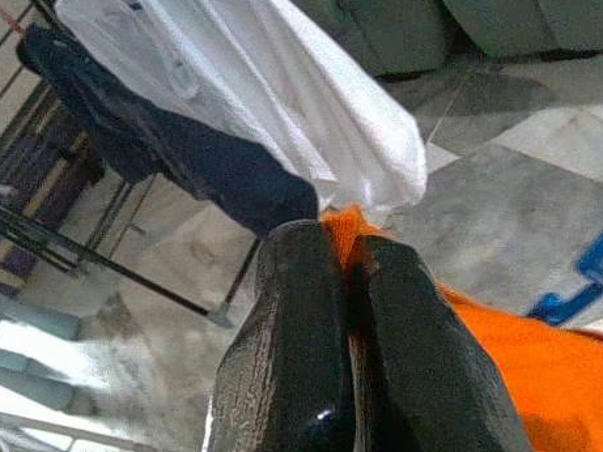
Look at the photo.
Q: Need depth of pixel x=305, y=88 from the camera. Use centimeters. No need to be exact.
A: 77
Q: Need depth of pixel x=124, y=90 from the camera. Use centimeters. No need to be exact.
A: 58
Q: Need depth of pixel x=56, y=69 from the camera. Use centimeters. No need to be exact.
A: 60
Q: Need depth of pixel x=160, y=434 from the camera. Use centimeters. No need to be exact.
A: 113
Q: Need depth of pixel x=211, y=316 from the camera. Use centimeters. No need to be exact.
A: 117
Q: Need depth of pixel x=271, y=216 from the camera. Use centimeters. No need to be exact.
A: 62
